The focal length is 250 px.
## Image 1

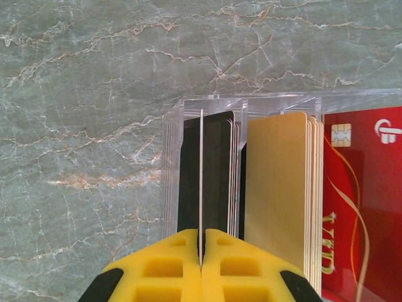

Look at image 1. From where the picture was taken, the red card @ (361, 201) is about 10.9 centimetres away.
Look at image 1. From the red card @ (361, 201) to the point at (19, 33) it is 25.3 centimetres.
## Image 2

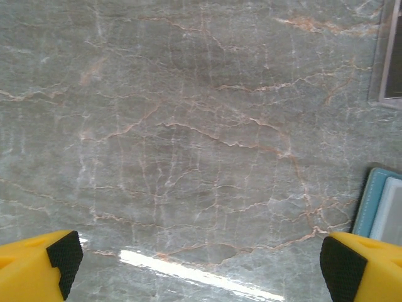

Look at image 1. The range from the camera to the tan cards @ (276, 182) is 11.8 centimetres.
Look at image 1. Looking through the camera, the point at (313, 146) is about 10.8 centimetres away.
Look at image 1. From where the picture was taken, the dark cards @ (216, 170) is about 12.6 centimetres away.
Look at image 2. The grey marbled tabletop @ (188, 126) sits 18.4 centimetres from the camera.
